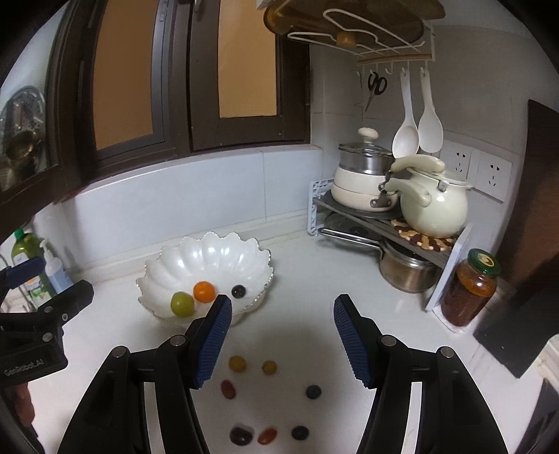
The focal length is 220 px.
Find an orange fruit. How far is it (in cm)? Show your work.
Location: (203, 292)
Edges: (204, 280), (204, 303)
Size in the image = 303 − 280 = 23 px
Real size ≈ 4.4 cm
Distance from the camera = focal length × real size ÷ size in the image = 220 × 4.4 ÷ 23 = 42.1 cm
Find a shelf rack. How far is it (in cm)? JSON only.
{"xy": [394, 227], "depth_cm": 40.4}
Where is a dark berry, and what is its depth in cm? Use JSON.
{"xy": [238, 291], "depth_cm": 40.0}
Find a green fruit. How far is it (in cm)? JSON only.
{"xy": [182, 304], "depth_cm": 34.0}
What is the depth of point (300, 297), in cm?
42.4
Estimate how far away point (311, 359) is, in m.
0.301
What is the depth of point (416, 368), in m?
0.060
